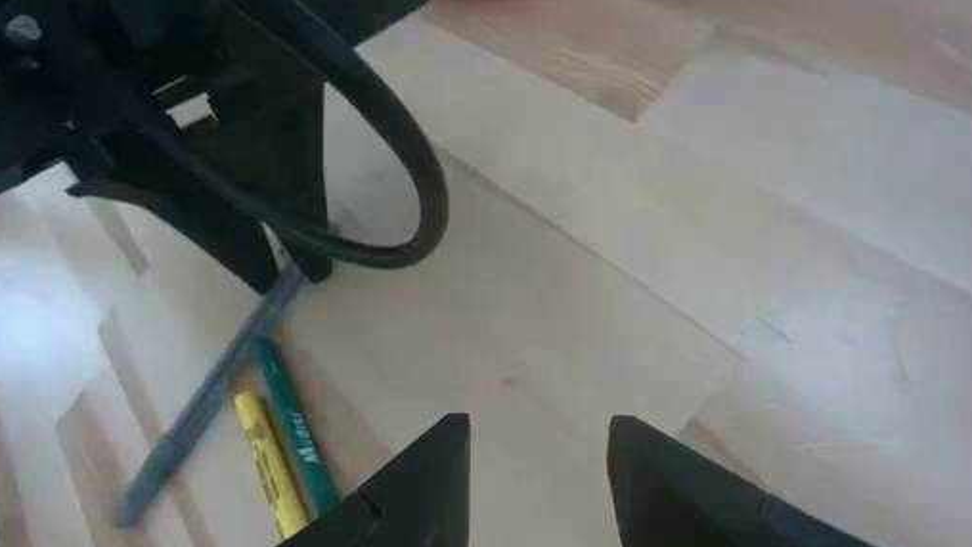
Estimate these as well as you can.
- Are you pointing at the green pen closely enough that the miss is under 51 millimeters? Write 1 for yes and 0 for no.
- 0
- Tool tip moves 200 millimeters along its heading. Still short of the green pen afterwards? Write 1 for yes and 0 for no.
- 0
- Robot, how far forward along the approach axis is the yellow marker from your fingertips? No need to be exact.
- 116 millimeters.
- In the left-right direction, how far is the yellow marker from the fingers? No need to be exact.
- 101 millimeters to the left.
